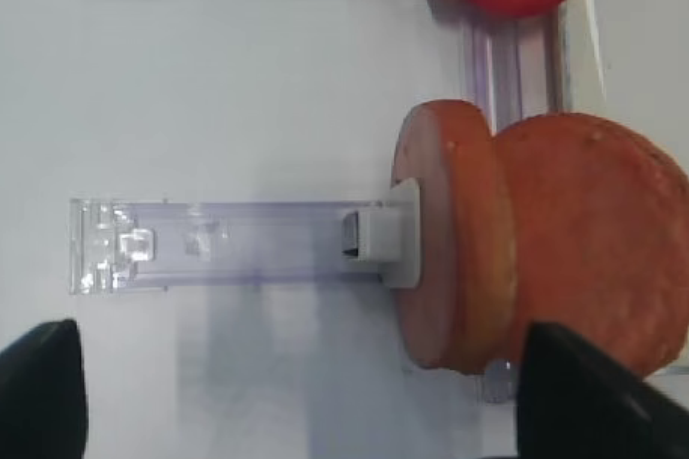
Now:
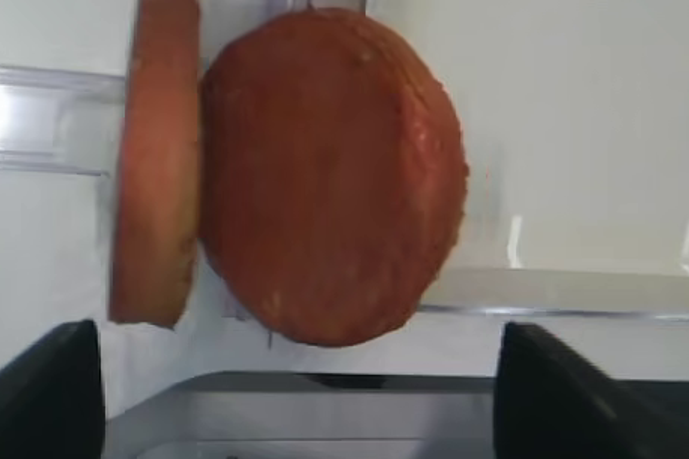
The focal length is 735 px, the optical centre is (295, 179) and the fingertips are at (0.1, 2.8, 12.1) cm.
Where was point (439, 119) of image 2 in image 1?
[673, 171]
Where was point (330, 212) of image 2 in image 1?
[591, 264]
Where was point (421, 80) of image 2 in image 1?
[650, 145]
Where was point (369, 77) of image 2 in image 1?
[604, 150]
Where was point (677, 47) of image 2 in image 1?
out of view
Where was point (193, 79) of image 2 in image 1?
[494, 151]
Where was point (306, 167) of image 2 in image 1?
[560, 233]
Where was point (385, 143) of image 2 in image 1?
[631, 197]
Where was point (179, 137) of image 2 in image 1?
[495, 188]
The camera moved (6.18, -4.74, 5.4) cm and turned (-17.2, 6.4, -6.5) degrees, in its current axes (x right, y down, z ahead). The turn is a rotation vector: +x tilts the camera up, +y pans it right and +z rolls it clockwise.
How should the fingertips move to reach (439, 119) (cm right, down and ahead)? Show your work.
In image 1: (673, 171)
Lens distortion: small
Without the rotation = (673, 171) rotated by (17.2, -6.4, 6.5) degrees = (598, -12)
Parallax in x = 598 - 439 = 159 px
Pixels from centre = 598 - 295 = 303 px
Depth = (focal length * move right - pixels from centre * move ahead) / parallax = (735 * 6.18 - 303 * 5.4) / 159 = (4542.3 - 1636.2) / 159 = 2906.1 / 159 = 18.3 cm
Right of the camera = (x - centre x) * depth / focal length = (439 - 295) * 18.3 / 735 = 3.6 cm
Down from the camera = (y - centre y) * depth / focal length = (119 - 179) * 18.3 / 735 = -1.5 cm
From the fingertips = (right, down, depth) - fingertips = (3.6, -1.5, 18.3) - (0.1, 2.8, 12.1) = (3.5, -4.3, 6.2) cm
Between the fingers? no
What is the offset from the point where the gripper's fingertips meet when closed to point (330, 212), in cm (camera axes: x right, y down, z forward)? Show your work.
In image 1: (591, 264)
Lens distortion: small
Without the rotation = (591, 264) rotated by (17.2, -6.4, 6.5) degrees = (501, 70)
Parallax in x = 501 - 330 = 171 px
Pixels from centre = 501 - 295 = 206 px
Depth = (focal length * move right - pixels from centre * move ahead) / parallax = (735 * 6.18 - 206 * 5.4) / 171 = (4542.3 - 1112.4) / 171 = 3429.9 / 171 = 20.1 cm
Right of the camera = (x - centre x) * depth / focal length = (330 - 295) * 20.1 / 735 = 1.0 cm
Down from the camera = (y - centre y) * depth / focal length = (212 - 179) * 20.1 / 735 = 0.9 cm
From the fingertips = (right, down, depth) - fingertips = (1.0, 0.9, 20.1) - (0.1, 2.8, 12.1) = (0.9, -1.9, 8.0) cm
Between the fingers? no
